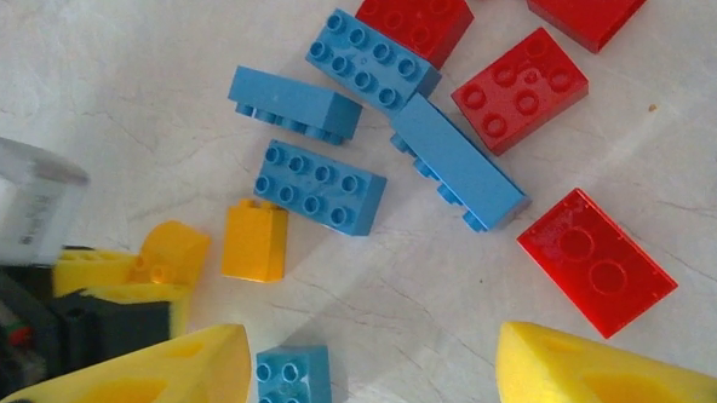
### In this image, how far are the gripper's fingertips from the yellow-orange lego located at 254,236 in inches? Number only.
6.8

### To point directly at the studs-up brick located at 534,81, which way does the arm need to shift in the wrist camera view, upward or downward?
up

### Sideways adjustment for the studs-up brick located at 534,81 in inches?
right by 2.7

### How far must the jaws travel forward to reach the level of the studs-up brick located at 534,81 in inches? Number only.
4.9

